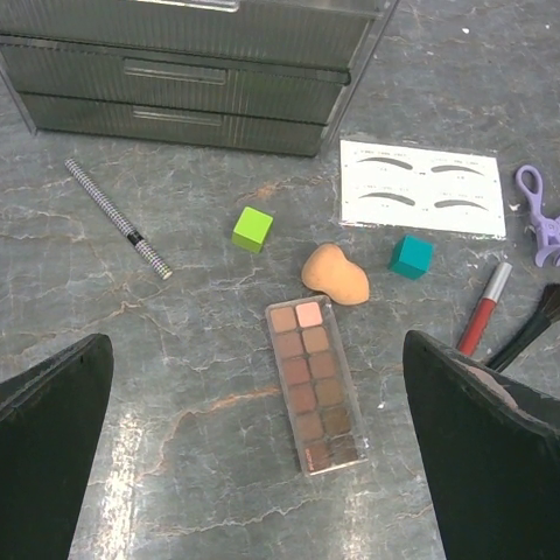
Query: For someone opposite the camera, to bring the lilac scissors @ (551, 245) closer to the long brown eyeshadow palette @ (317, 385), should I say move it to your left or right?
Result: Right
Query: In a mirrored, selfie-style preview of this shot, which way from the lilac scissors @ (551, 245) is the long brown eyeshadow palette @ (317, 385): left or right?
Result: Right
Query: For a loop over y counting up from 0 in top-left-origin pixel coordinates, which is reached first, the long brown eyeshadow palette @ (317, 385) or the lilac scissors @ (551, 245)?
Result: The lilac scissors
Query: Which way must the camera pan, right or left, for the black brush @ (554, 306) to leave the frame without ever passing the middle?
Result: Left
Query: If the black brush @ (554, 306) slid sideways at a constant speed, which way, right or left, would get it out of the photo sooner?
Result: Right
